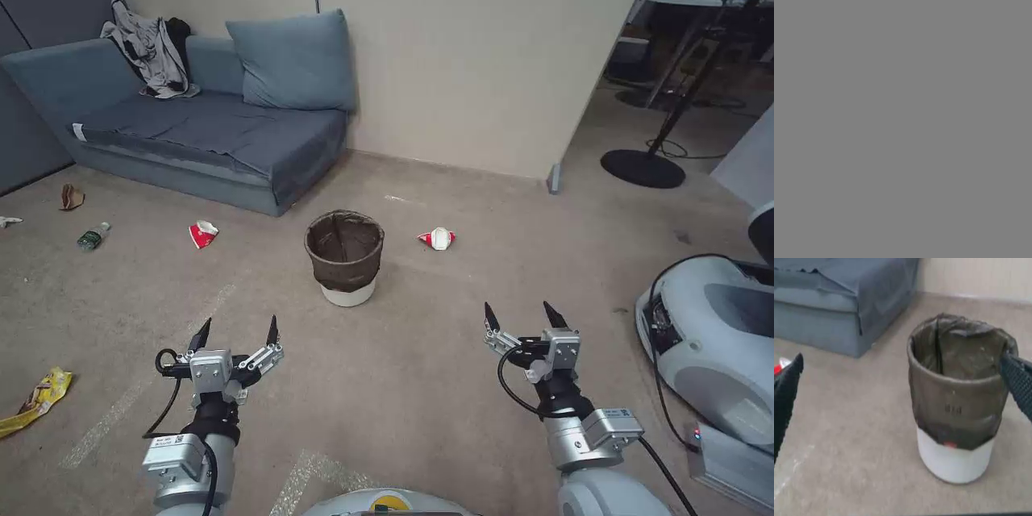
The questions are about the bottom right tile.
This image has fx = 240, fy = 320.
- In this image, is the trash bin at [956, 402] narrower than 15cm?
- no
- Report the depth value at the trash bin at [956, 402]. Roughly is fine.
- 52cm
